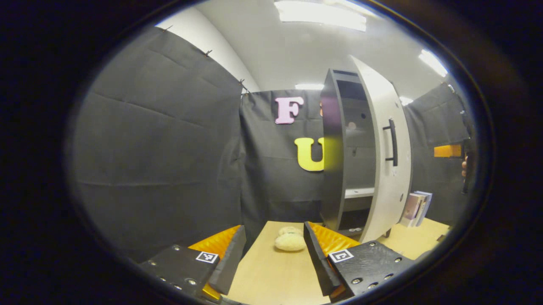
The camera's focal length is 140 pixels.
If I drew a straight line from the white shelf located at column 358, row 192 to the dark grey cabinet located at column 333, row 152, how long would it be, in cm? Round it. roughly 25 centimetres
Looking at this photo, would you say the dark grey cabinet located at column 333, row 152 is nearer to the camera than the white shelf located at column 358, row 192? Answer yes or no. no
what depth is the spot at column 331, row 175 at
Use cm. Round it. 61 centimetres, roughly.
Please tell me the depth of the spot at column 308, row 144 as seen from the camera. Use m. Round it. 1.17 metres.
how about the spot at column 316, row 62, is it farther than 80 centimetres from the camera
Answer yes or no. yes
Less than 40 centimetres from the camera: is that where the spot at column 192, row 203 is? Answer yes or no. no
